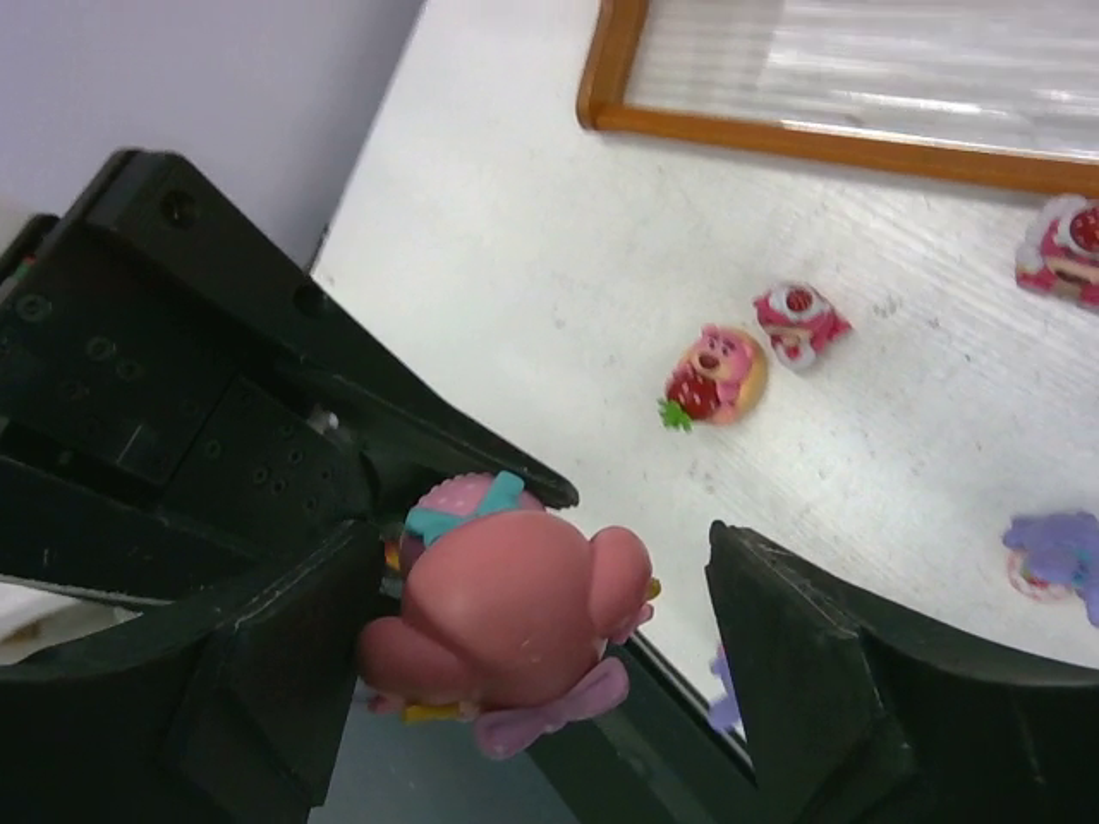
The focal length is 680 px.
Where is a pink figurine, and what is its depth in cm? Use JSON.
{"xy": [517, 601], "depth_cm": 12.1}
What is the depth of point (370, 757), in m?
0.570
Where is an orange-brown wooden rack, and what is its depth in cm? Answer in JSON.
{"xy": [605, 110], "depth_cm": 45.8}
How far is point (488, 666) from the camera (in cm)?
12.0
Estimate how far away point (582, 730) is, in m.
0.500
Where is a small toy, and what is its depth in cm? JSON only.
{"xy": [802, 325], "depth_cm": 36.0}
